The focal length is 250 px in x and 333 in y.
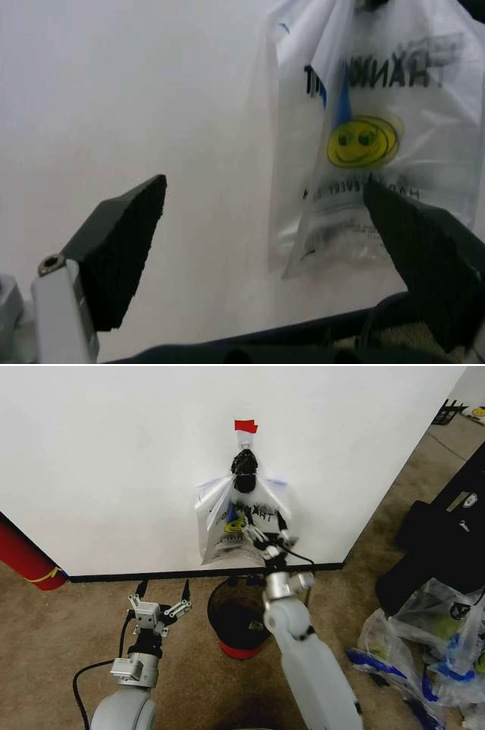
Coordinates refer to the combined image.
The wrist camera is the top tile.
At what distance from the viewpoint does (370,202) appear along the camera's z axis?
11.7 cm

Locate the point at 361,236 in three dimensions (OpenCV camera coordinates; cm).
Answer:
(22.1, 7.2, 44.8)

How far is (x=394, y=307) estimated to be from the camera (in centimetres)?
56.9

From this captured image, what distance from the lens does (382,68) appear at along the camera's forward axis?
0.37 m

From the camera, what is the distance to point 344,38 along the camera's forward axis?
36.2 cm

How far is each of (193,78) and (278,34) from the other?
0.14m

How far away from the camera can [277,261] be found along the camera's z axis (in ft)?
1.38

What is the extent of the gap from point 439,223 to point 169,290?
18.50 inches

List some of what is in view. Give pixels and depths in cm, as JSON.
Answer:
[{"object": "bag", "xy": [378, 137], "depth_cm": 40.0}]

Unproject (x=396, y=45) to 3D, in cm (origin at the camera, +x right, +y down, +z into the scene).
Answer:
(23.2, -15.4, 36.5)

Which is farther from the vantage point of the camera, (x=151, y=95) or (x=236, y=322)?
(x=236, y=322)

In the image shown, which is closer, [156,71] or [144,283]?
[156,71]

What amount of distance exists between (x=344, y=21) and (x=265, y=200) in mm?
244

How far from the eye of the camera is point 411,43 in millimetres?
360

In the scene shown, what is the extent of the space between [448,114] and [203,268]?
0.45m

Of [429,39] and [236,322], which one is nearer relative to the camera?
[429,39]

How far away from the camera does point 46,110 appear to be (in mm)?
361

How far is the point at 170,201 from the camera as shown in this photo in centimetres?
42.7
